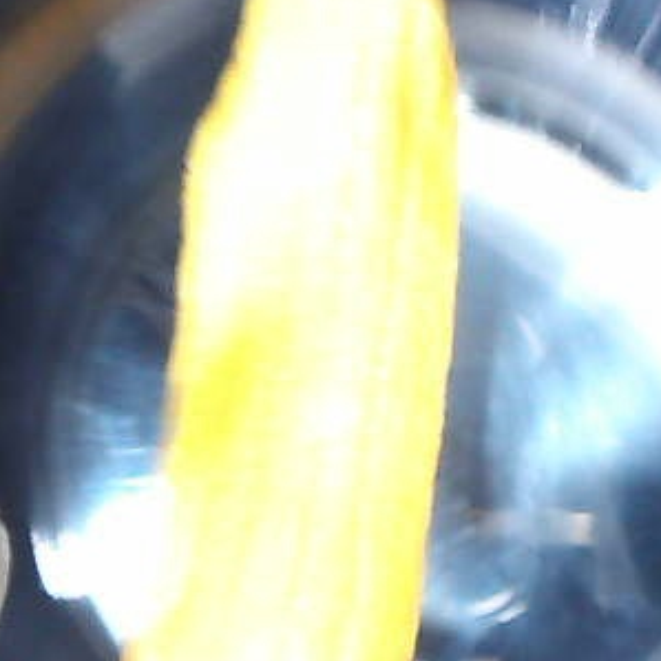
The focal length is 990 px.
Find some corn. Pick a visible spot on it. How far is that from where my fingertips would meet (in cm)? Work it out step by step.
Where the fingertips would meet: pixel (368, 533), depth ≈ 13.4 cm
Corn: pixel (301, 334), depth ≈ 16.3 cm
Ahead = object depth - fingertip depth = 16.3 - 13.4 = 2.9 cm
Right of the fingertips ≈ -1.1 cm
Down from the fingertips ≈ -2.7 cm
Straight-line distance = sqrt(ahead^2 + right^2 + down^2) = sqrt(2.9^2 + (-1.1)^2 + (-2.7)^2) = 4.1 cm
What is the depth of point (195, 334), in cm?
16.8
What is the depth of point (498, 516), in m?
0.224
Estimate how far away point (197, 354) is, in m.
0.167
